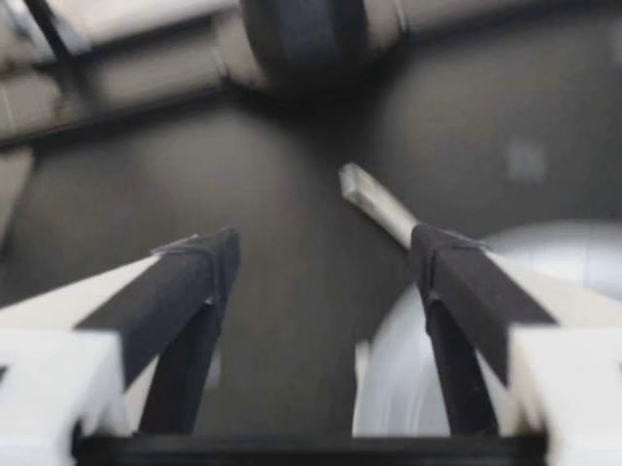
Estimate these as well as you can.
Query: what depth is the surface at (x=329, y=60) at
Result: The surface at (x=329, y=60) lies at roughly 58.9 centimeters from the camera.
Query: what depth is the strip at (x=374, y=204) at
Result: The strip at (x=374, y=204) lies at roughly 49.4 centimeters from the camera.
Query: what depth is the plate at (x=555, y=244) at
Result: The plate at (x=555, y=244) lies at roughly 42.7 centimeters from the camera.
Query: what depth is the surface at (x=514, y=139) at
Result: The surface at (x=514, y=139) lies at roughly 51.2 centimeters from the camera.
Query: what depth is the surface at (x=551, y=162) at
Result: The surface at (x=551, y=162) lies at roughly 48.4 centimeters from the camera.
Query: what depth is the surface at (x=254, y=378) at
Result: The surface at (x=254, y=378) lies at roughly 40.7 centimeters from the camera.
